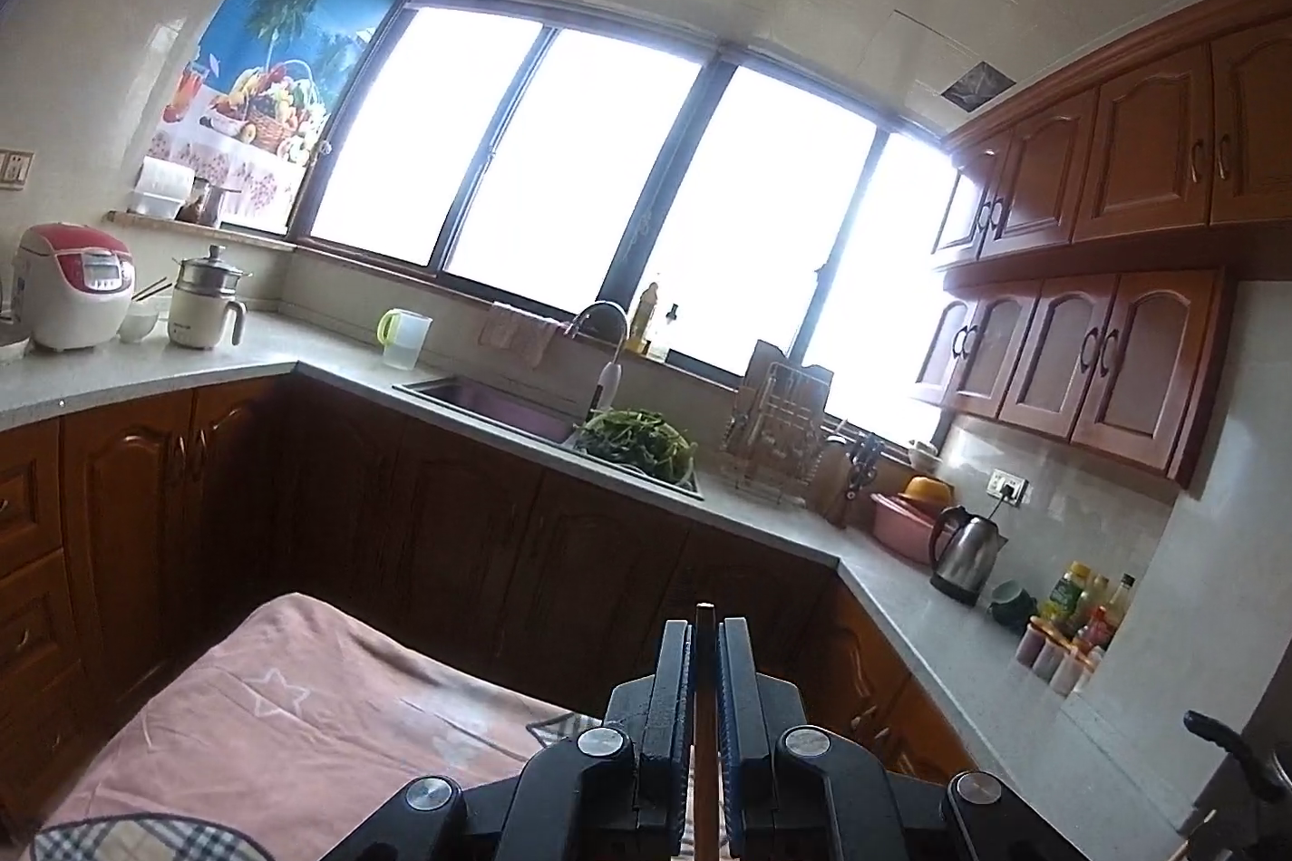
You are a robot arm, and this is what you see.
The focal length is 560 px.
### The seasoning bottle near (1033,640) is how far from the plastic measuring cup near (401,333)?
176.6cm

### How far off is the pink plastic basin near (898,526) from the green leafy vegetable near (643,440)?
78.6cm

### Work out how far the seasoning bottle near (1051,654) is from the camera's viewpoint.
93.8cm

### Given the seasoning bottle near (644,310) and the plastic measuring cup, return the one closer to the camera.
the plastic measuring cup

